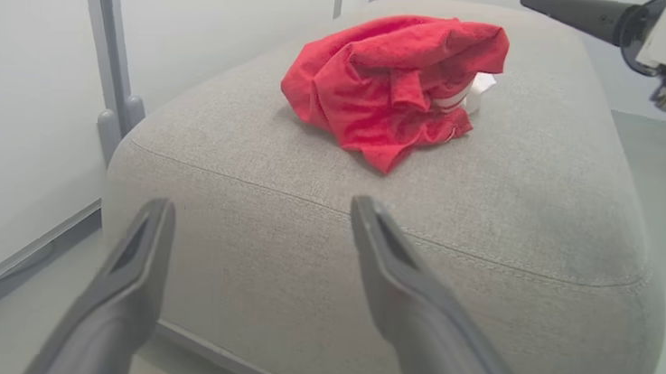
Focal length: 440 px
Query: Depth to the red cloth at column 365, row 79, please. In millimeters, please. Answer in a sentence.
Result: From where the picture was taken, the red cloth at column 365, row 79 is about 403 mm away.
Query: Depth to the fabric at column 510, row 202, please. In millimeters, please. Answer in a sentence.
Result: From where the picture was taken, the fabric at column 510, row 202 is about 368 mm away.
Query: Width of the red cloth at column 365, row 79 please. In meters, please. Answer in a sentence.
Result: The real width of the red cloth at column 365, row 79 is roughly 0.19 m.
